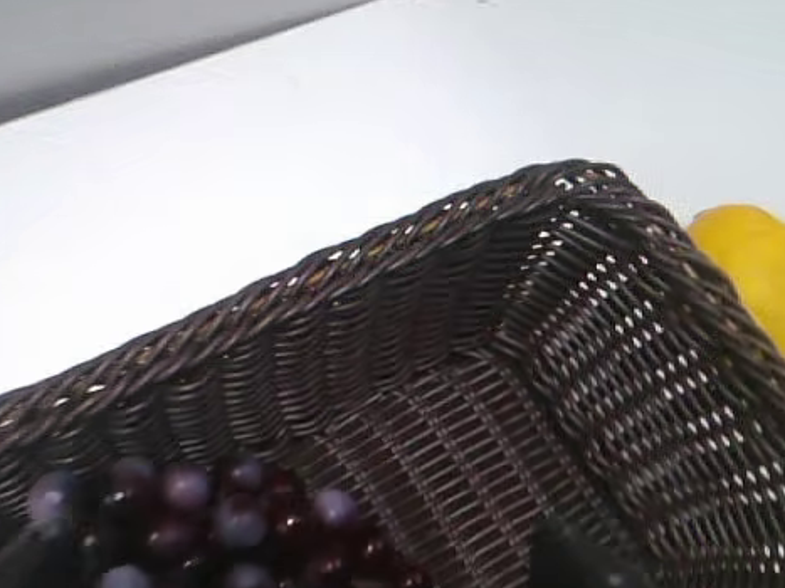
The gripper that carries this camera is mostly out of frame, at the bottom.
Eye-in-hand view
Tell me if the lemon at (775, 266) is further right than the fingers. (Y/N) Y
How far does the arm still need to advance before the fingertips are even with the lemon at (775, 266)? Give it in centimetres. 25.7 centimetres forward.
